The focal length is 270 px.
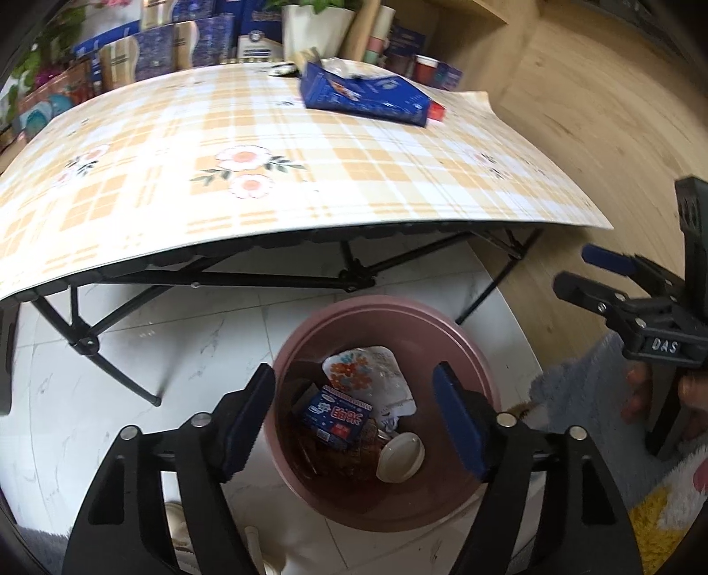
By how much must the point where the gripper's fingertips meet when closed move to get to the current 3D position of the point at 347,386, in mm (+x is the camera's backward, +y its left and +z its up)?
(-276, 7, -110)

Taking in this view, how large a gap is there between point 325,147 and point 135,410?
2.104 ft

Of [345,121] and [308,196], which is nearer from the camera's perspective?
[308,196]

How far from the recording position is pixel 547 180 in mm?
350

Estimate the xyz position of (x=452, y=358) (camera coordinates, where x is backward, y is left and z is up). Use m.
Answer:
(-0.330, -0.131, -0.083)

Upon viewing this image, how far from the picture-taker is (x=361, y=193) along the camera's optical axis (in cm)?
16.6

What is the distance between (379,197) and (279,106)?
18.4 centimetres

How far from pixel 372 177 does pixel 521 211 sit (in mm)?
162

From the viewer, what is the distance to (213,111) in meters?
0.209

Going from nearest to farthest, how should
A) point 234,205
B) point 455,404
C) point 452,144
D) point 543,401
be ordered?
1. point 455,404
2. point 234,205
3. point 452,144
4. point 543,401

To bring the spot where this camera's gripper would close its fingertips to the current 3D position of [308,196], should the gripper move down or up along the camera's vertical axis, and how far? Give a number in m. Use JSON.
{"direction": "up", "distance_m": 0.092}

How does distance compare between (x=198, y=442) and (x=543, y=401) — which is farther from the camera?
(x=543, y=401)

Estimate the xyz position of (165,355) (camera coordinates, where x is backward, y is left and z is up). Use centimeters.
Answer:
(-51.7, 43.5, -14.4)

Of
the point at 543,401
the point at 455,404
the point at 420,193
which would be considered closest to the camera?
the point at 455,404

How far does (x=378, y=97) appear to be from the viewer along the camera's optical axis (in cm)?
28.0

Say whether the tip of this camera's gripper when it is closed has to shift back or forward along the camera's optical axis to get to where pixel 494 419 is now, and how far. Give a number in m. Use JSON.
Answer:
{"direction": "back", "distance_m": 0.059}

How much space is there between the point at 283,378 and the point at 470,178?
0.268 m

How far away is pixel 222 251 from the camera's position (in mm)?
128

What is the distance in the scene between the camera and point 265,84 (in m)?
0.291

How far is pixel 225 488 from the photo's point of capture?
0.400 metres

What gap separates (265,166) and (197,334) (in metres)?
0.543

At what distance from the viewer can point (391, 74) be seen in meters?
0.529

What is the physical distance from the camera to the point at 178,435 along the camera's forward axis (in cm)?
6.1

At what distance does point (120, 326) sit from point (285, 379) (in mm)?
584

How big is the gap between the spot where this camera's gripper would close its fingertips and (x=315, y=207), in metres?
0.088

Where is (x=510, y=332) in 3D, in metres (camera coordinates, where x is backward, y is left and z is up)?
(-0.798, -0.531, -0.129)

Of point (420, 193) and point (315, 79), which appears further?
point (315, 79)
